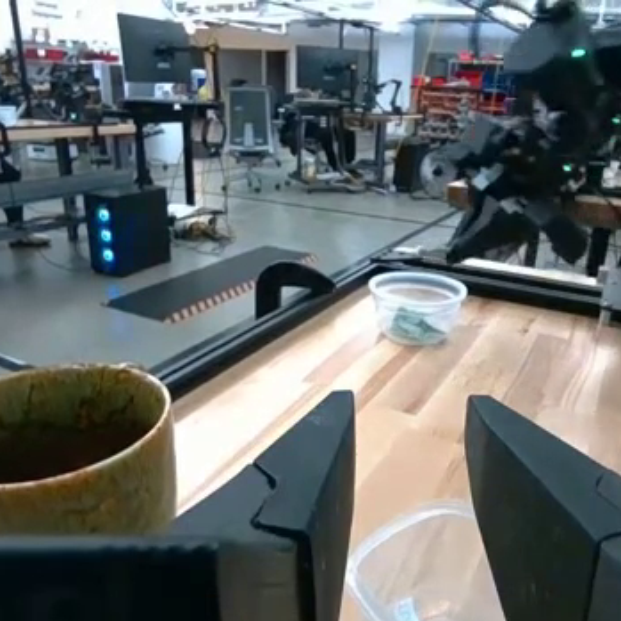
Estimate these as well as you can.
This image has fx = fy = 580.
> How far from the tips of my gripper is the mid-table cup located at <406, 573> in centimeters? Return JSON.
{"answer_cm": 23.8}
